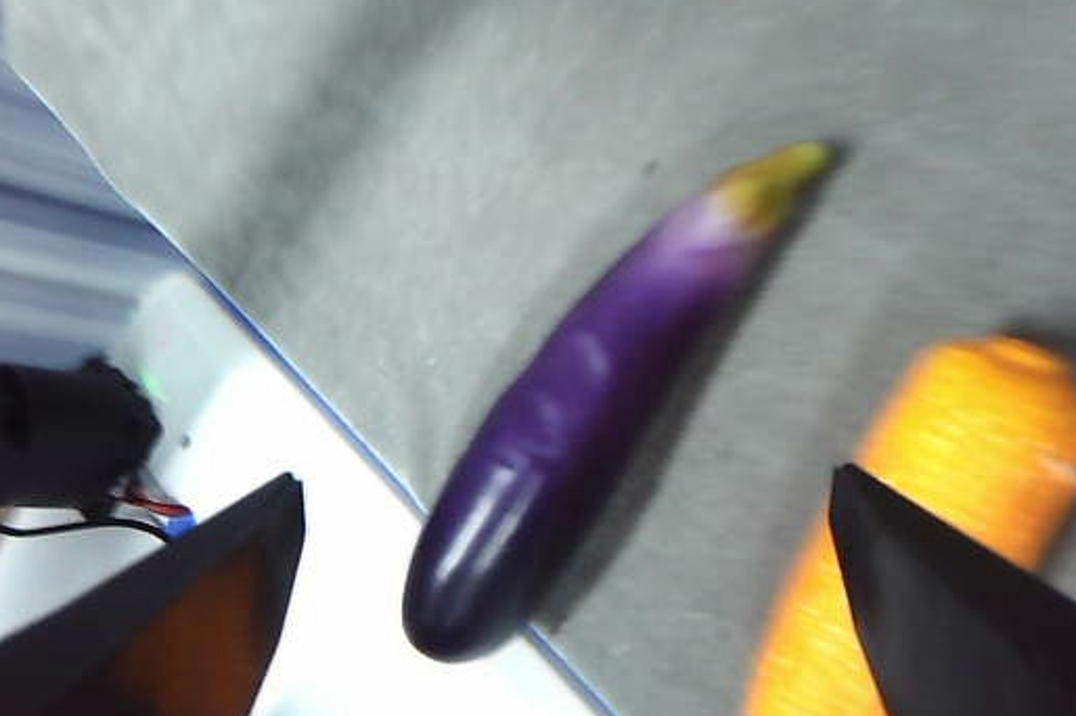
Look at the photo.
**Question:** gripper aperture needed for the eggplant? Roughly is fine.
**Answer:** 41 millimeters

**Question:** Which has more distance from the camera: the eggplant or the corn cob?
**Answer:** The eggplant

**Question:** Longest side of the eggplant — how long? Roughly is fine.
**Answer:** 181 millimeters

